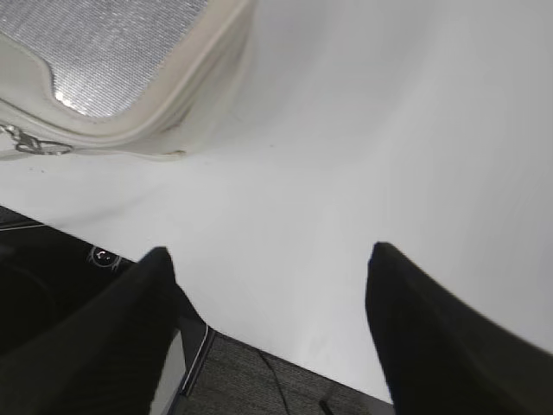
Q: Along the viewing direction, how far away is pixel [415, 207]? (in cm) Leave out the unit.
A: 35.3
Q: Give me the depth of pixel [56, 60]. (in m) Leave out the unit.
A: 0.199
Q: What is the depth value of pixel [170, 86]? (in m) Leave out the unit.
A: 0.199
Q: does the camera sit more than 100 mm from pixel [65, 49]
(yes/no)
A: Yes.
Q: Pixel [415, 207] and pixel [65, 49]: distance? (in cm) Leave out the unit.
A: 27.5
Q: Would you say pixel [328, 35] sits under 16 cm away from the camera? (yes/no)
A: No.
